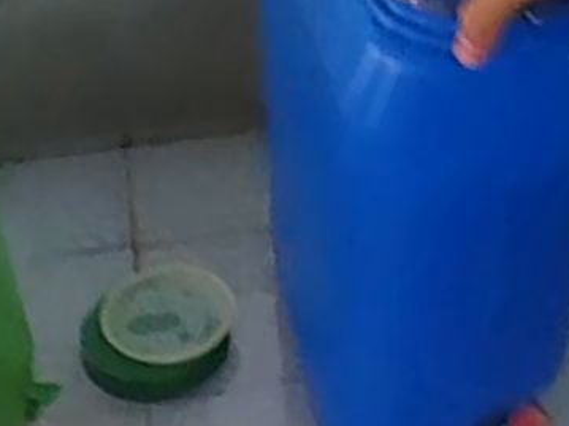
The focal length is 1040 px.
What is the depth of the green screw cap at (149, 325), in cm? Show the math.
Edge pixels: (80, 331), (233, 331)
Real size ≈ 13.4 cm
Size in pixels = 233 - 80 = 153 px
Distance = focal length · real size / size in pixels = 1040 · 13.4 / 153 = 91.1 cm
